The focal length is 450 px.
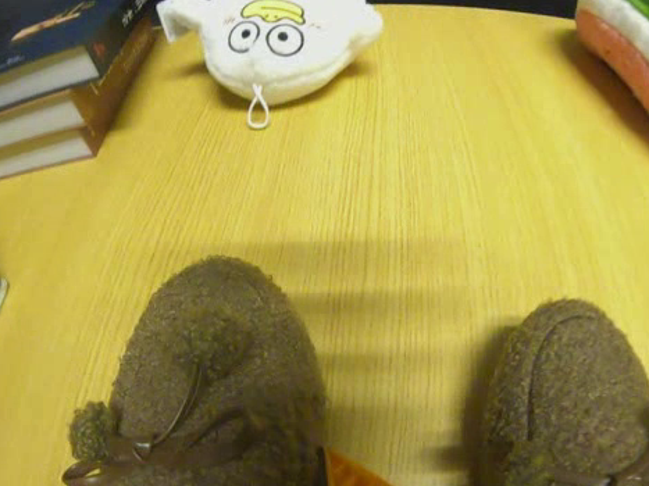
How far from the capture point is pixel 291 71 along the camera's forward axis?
338 millimetres

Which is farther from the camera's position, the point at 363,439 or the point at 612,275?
the point at 612,275

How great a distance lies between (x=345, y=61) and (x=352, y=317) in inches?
9.86

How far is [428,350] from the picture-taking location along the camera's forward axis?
23.3cm

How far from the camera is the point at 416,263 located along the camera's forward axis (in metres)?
0.270

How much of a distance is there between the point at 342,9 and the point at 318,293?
27.6 cm

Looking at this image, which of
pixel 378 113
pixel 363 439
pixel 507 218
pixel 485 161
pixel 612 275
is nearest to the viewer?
pixel 363 439

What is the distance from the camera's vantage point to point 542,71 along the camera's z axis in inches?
15.79

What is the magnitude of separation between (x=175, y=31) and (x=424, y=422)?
0.414m

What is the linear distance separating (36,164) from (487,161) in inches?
15.70

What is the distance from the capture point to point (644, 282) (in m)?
0.238

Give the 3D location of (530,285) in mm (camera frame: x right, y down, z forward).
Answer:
(122, 27, 250)

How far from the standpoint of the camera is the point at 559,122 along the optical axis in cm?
34.4

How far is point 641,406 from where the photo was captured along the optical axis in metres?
0.133

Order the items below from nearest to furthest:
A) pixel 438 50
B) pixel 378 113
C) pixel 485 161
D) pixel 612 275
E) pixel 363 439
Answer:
1. pixel 363 439
2. pixel 612 275
3. pixel 485 161
4. pixel 378 113
5. pixel 438 50

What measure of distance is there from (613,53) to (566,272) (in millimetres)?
262

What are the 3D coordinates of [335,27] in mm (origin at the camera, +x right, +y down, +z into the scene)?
(11, -205, 338)

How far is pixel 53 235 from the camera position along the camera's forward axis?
321 mm

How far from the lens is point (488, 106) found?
0.366 metres

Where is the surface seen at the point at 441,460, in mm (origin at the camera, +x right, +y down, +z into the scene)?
(58, 120, 193)

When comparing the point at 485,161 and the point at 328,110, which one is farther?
the point at 328,110

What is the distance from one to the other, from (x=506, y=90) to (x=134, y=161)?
0.342 meters

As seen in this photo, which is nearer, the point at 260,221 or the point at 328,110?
the point at 260,221
